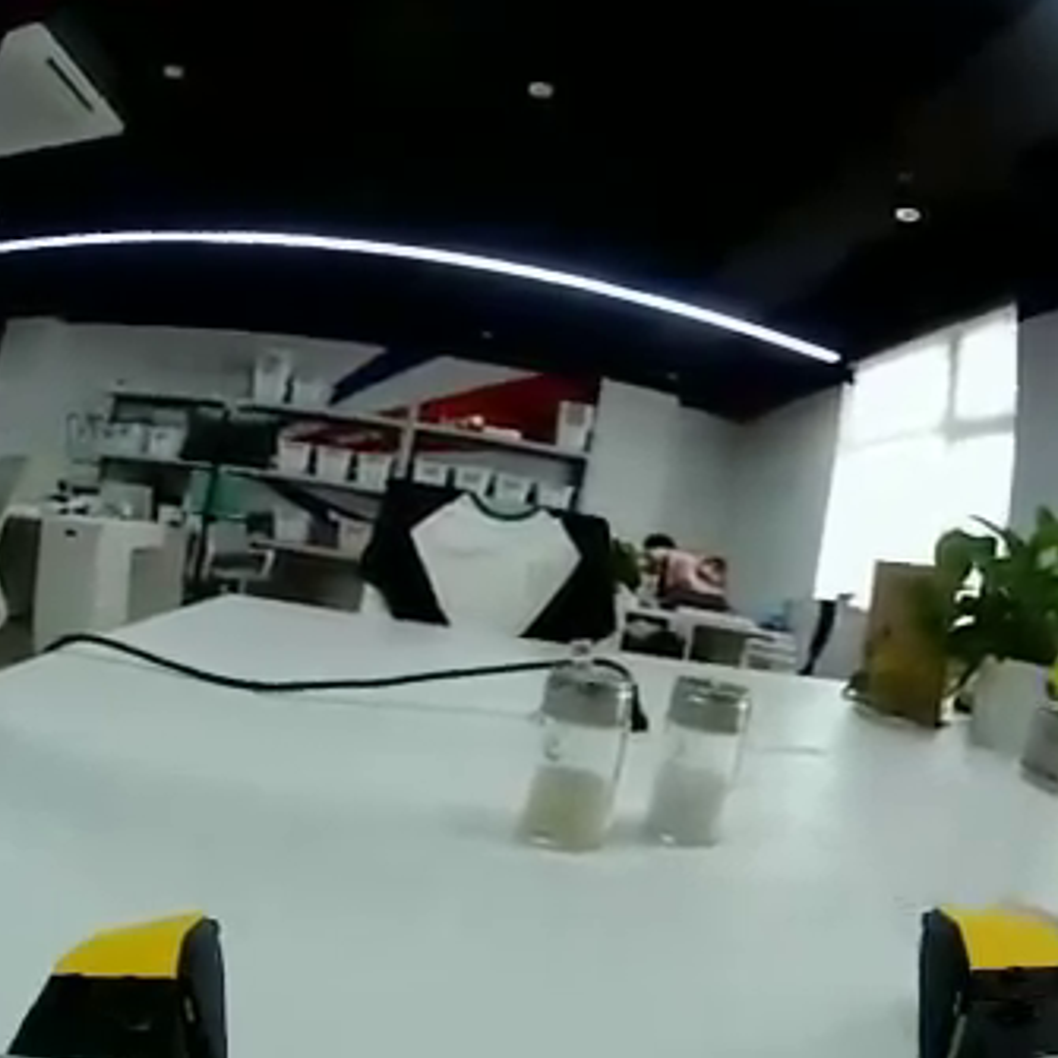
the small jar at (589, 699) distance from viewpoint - 32.1 cm
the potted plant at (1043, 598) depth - 79.3 cm
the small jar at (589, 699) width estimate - 4.1 cm
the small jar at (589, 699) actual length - 9.5 cm
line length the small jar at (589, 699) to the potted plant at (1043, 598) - 82.4 cm
